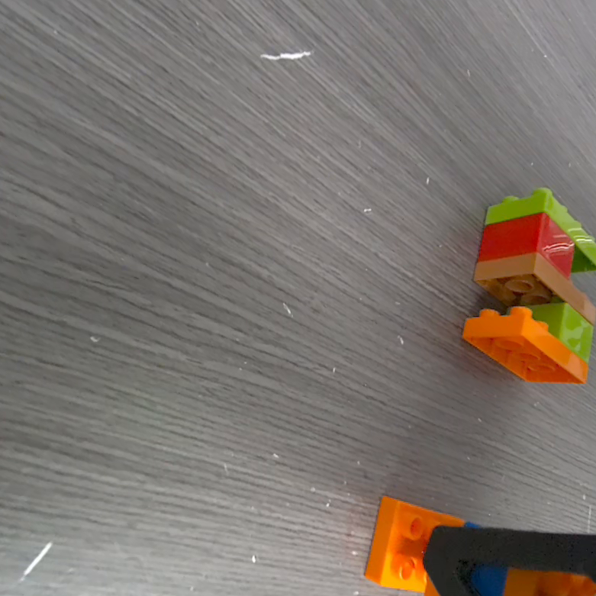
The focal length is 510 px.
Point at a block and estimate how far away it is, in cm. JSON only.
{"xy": [511, 337], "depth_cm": 23.3}
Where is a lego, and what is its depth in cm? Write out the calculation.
Location: (557, 315)
Edges: (542, 304), (590, 345)
Apparent size = √((590 - 542)² + (345 - 304)²) = 63 px
Physical size ≈ 3.3 cm
Depth = focal length · physical size / apparent size = 510 · 3.3 / 63 = 26.7 cm
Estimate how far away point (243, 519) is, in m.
0.175
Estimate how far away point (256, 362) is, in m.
0.178
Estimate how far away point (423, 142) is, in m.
0.232
